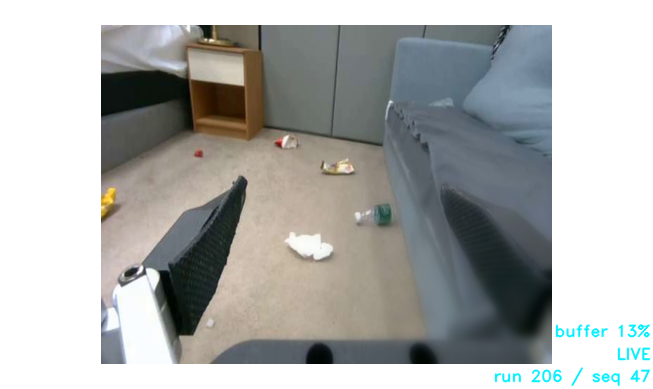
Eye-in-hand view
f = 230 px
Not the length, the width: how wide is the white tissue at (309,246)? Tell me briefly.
My estimate is 76 millimetres.
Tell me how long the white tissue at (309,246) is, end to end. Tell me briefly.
About 148 millimetres.
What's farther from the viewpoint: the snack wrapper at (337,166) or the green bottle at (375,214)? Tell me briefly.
The snack wrapper is further.
